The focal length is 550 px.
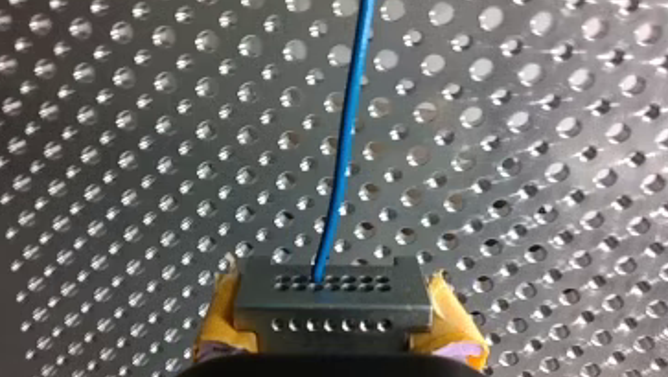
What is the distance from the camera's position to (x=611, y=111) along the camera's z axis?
235 mm

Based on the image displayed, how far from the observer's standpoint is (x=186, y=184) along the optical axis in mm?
278

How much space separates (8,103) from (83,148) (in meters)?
0.043

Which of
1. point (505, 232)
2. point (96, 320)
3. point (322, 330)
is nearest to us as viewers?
point (322, 330)

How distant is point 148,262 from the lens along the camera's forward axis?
0.962ft

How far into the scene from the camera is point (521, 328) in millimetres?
276

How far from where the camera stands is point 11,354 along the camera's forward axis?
32.9 centimetres

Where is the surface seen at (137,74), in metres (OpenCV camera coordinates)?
(-0.091, -0.053, 0.259)

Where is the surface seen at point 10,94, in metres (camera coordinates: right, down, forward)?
(-0.158, -0.046, 0.272)

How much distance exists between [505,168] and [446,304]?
0.139 metres

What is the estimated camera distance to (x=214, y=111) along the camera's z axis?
260 mm

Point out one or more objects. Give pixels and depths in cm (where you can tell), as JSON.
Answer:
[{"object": "connector", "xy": [334, 291], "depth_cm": 12.1}, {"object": "cable", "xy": [343, 164]}]

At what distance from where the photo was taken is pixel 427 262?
0.888 feet

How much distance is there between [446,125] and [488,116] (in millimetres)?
18

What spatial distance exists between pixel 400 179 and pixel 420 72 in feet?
0.160

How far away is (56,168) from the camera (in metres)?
0.282

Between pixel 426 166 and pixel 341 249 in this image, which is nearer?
pixel 426 166

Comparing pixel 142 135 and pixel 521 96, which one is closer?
pixel 521 96
